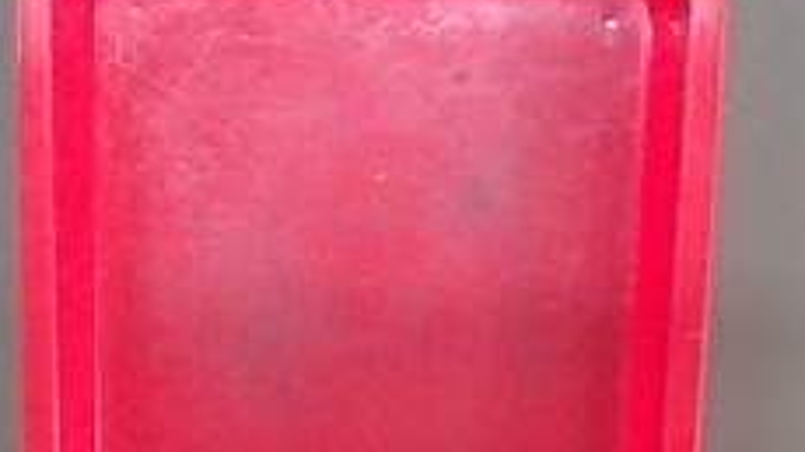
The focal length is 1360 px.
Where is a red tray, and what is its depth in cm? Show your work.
Pixel: (369, 166)
Endpoints: (21, 319), (700, 335)
Size in the image = √((700 − 21)² + (335 − 319)²) = 679 px
Actual size ≈ 26.3 cm
Distance = focal length × actual size / size in the image = 1360 × 26.3 / 679 = 52.7 cm
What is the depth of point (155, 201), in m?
0.544
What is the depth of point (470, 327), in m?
0.549
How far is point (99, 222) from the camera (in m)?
0.546
